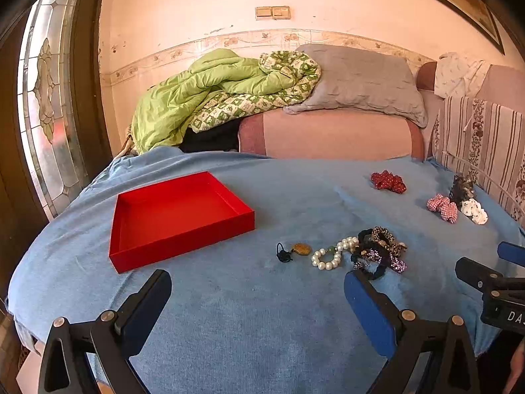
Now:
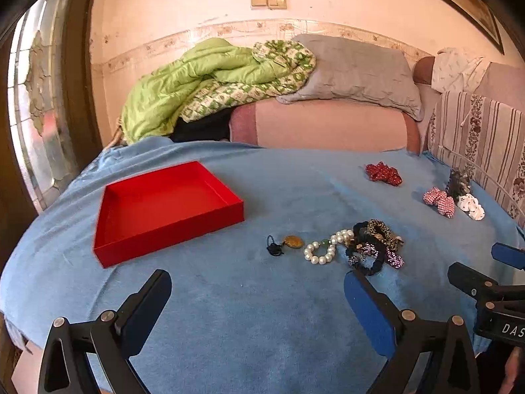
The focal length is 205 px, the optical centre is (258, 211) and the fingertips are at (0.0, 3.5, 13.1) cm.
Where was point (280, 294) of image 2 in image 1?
[289, 298]
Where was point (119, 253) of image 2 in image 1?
[133, 259]
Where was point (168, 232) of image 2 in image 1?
[182, 240]
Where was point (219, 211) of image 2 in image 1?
[230, 220]
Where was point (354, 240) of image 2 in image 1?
[359, 247]
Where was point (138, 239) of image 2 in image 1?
[152, 246]
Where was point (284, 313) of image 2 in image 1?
[292, 316]
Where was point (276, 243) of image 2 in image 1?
[285, 250]
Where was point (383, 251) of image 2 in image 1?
[386, 257]
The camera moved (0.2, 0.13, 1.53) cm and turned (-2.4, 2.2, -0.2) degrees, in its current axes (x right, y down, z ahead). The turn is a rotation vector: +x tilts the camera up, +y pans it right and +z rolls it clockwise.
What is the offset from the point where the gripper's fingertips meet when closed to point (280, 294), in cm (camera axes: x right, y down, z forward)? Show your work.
Match in image 1: (289, 298)
Lens distortion: small
With the camera's turn undone = (289, 298) rotated by (2.4, -2.2, 0.2) degrees = (280, 288)
Disparity in y = 288 − 294 = -6 px, too small to triangulate
Depth by eye ≈ 20.3 cm
Right of the camera ≈ 2.4 cm
Down from the camera ≈ 8.7 cm
Offset = (right, down, depth) − fingertips = (2.4, 8.7, 20.3) − (0.0, 3.5, 13.1) = (2.4, 5.2, 7.2) cm
Is that point where the fingertips would close? no
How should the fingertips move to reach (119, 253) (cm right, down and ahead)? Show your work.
Match in image 1: (133, 259)
Lens distortion: too large to triangulate
Depth by eye ≈ 22.6 cm
Right of the camera ≈ -18.8 cm
Down from the camera ≈ 5.6 cm
Offset = (right, down, depth) − fingertips = (-18.8, 5.6, 22.6) − (0.0, 3.5, 13.1) = (-18.8, 2.1, 9.5) cm
Is that point where the fingertips would close? no
